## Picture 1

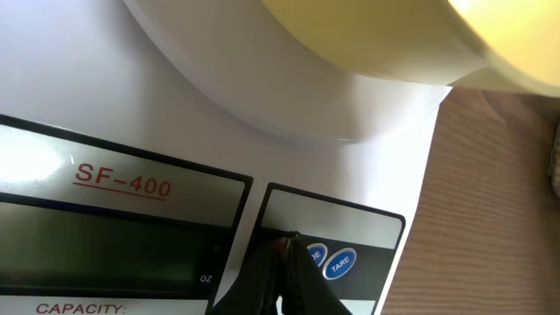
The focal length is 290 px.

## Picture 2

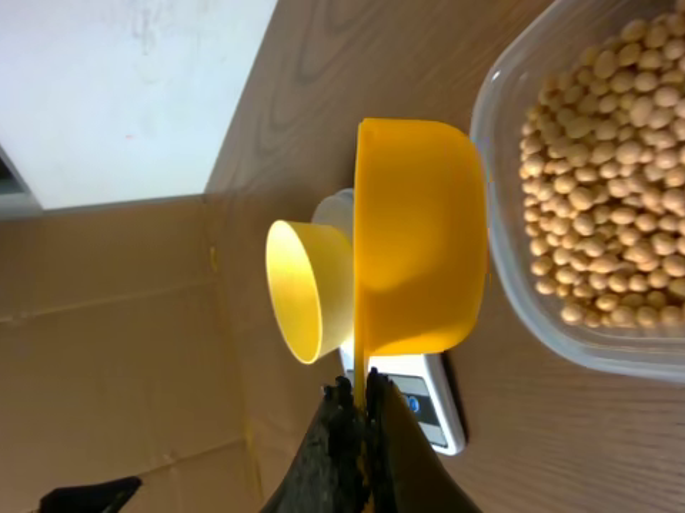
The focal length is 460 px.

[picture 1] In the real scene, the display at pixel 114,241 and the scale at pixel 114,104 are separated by 4 centimetres, point to point.
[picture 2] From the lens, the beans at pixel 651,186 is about 15 centimetres away.
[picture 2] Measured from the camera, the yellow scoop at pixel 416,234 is 10 centimetres away.
